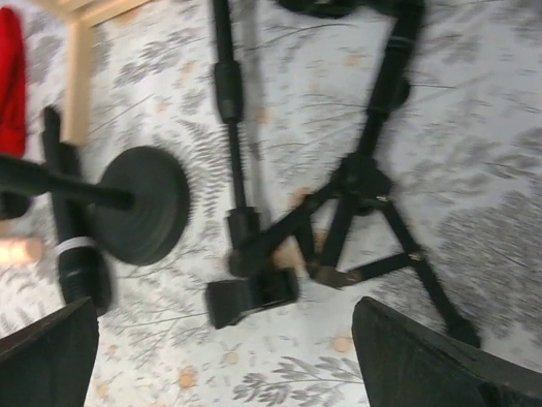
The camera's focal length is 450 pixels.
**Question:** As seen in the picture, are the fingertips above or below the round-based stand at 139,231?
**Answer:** Below.

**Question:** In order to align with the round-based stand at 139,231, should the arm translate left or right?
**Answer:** Left.

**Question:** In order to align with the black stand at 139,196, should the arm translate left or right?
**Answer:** Left.

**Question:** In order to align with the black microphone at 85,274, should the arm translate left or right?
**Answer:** Left.

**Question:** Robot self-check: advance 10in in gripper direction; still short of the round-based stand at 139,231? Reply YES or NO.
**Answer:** NO.

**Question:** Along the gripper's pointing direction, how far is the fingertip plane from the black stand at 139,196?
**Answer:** 20.5cm.

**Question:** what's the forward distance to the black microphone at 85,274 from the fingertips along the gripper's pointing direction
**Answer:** 15.9cm.

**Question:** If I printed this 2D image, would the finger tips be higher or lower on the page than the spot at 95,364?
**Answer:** Higher.

